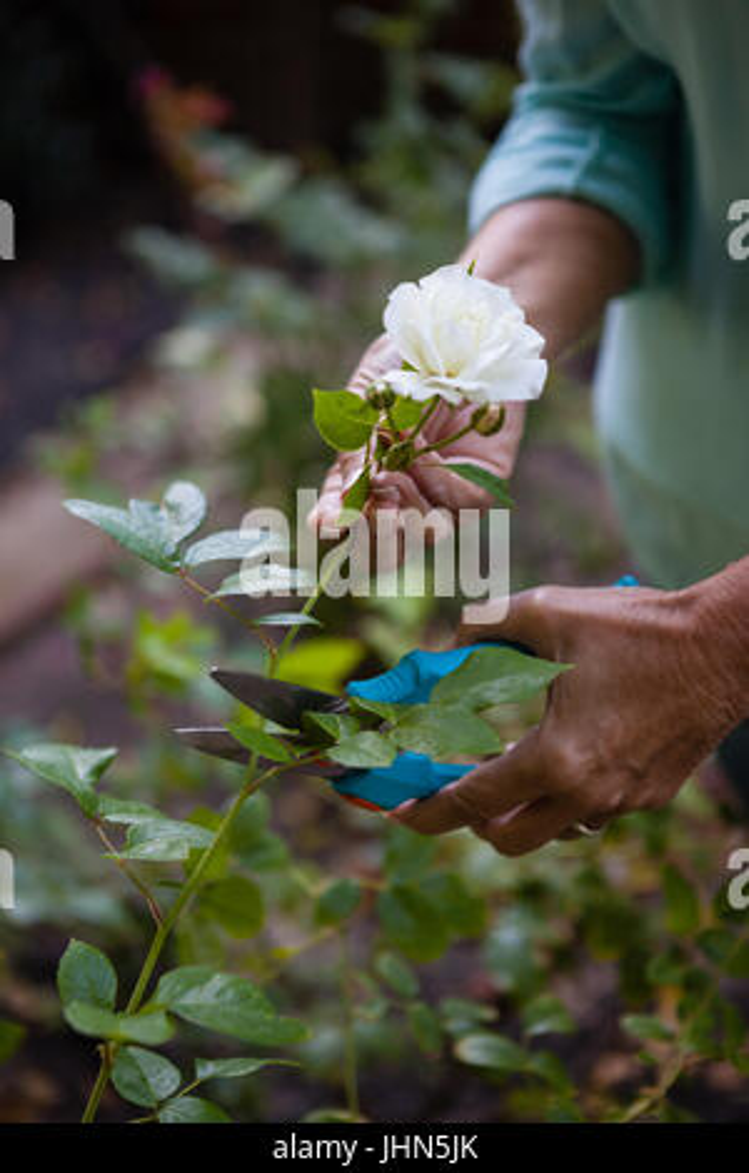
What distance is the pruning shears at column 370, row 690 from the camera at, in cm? about 70.4 cm
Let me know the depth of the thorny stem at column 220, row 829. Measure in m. about 0.679 m
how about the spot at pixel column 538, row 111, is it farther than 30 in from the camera yep
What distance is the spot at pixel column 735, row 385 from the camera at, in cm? about 92.1 cm
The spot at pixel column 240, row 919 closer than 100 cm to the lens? yep
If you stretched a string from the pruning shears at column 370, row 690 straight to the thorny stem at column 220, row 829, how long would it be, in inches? about 3.2 in
